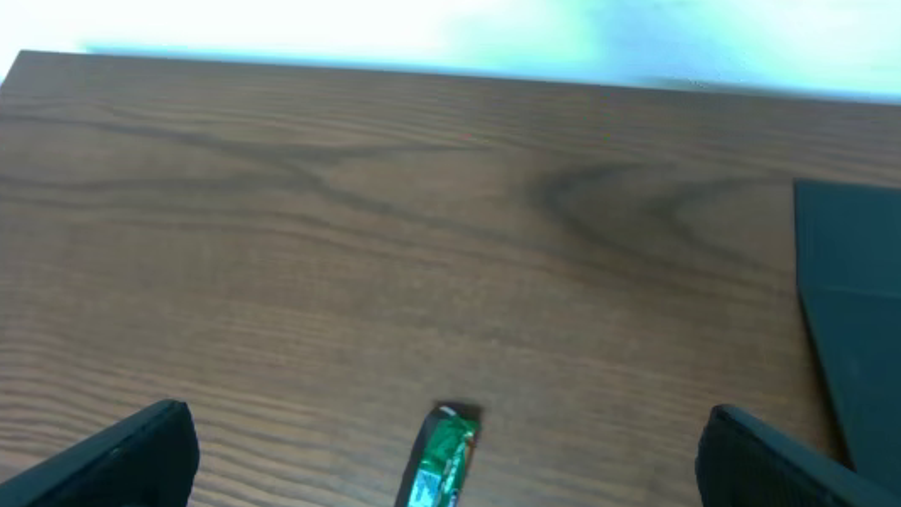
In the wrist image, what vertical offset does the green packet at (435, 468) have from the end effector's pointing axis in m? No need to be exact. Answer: 0.19 m down
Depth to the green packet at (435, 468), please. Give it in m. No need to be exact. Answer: 0.32 m
